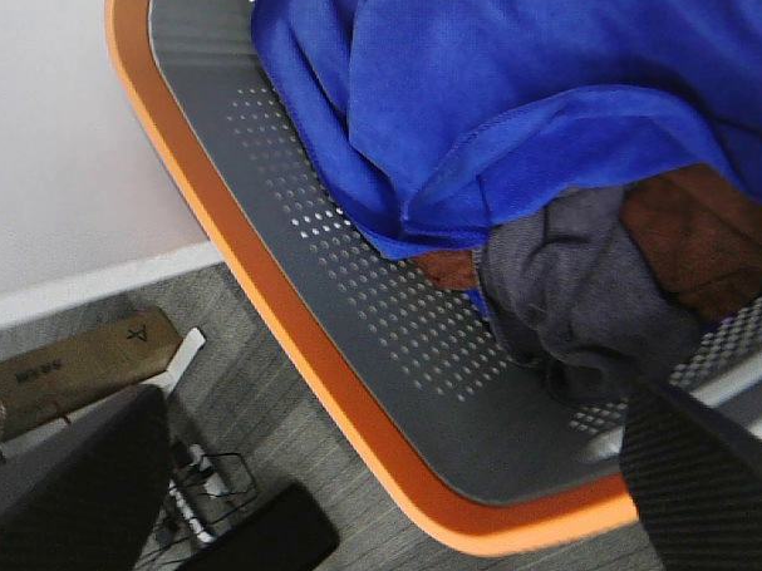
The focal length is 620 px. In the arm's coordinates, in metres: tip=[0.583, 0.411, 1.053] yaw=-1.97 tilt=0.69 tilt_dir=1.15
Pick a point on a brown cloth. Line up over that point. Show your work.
Brown cloth: at (712, 236)
Spot straight below the gripper: (727, 190)
Offset right in the picture ≈ -0.001 m
Offset up in the picture ≈ -0.024 m
Picture right, in the arm's axes = (cos(yaw), sin(yaw)) = (cos(-1.97), sin(-1.97)) = (-0.389, -0.921)
Picture up, in the arm's axes = (-sin(yaw), cos(yaw)) = (0.921, -0.389)
Move = offset right × picture right + offset up × picture up = -0.001 × (-0.389, -0.921) + (-0.024) × (0.921, -0.389) = (-0.022, 0.010) m
Target = tip + move = (0.583, 0.411) + (-0.022, 0.010) = (0.561, 0.421) m
Distance to move = √((-0.022)² + 0.010²) = 0.024 m
Lined up to begin with (within 0.02 m)? 0.024 ≥ 0.02, so no
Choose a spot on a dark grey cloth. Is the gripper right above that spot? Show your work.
Dark grey cloth: at (574, 293)
Spot straight below the gripper: (727, 190)
Offset right in the picture ≈ -0.061 m
Offset up in the picture ≈ -0.065 m
Picture right, in the arm's axes = (cos(yaw), sin(yaw)) = (cos(-1.97), sin(-1.97)) = (-0.389, -0.921)
Picture up, in the arm's axes = (-sin(yaw), cos(yaw)) = (0.921, -0.389)
Move = offset right × picture right + offset up × picture up = -0.061 × (-0.389, -0.921) + (-0.065) × (0.921, -0.389) = (-0.036, 0.081) m
Target = tip + move = (0.583, 0.411) + (-0.036, 0.081) = (0.547, 0.492) m
Distance to move = √((-0.036)² + 0.081²) = 0.089 m
Lined up (within 0.02 m)? 0.089 ≥ 0.02, so no
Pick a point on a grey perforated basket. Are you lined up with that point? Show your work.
Grey perforated basket: at (373, 329)
Spot straight below the gripper: (727, 190)
Offset right in the picture ≈ -0.151 m
Offset up in the picture ≈ -0.092 m
Picture right, in the arm's axes = (cos(yaw), sin(yaw)) = (cos(-1.97), sin(-1.97)) = (-0.389, -0.921)
Picture up, in the arm's axes = (-sin(yaw), cos(yaw)) = (0.921, -0.389)
Move = offset right × picture right + offset up × picture up = -0.151 × (-0.389, -0.921) + (-0.092) × (0.921, -0.389) = (-0.026, 0.175) m
Target = tip + move = (0.583, 0.411) + (-0.026, 0.175) = (0.557, 0.586) m
Distance to move = √((-0.026)² + 0.175²) = 0.177 m
Lined up (within 0.02 m)? 0.177 ≥ 0.02, so no
